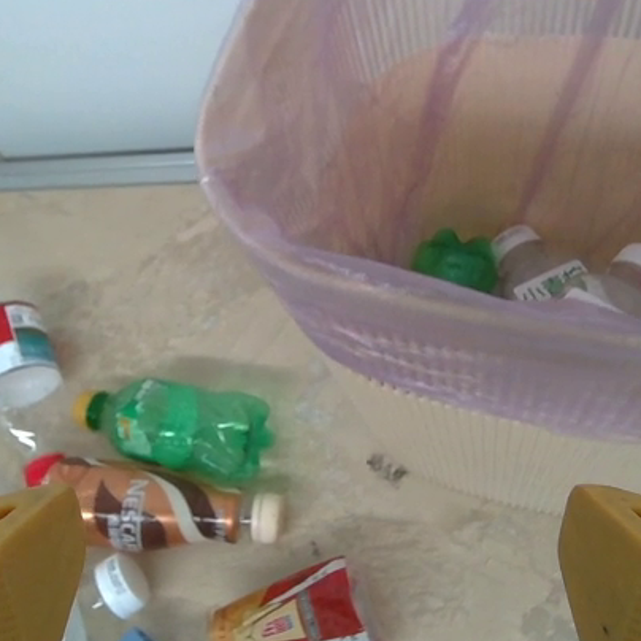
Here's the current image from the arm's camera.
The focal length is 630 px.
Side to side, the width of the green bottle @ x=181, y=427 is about 6 cm.
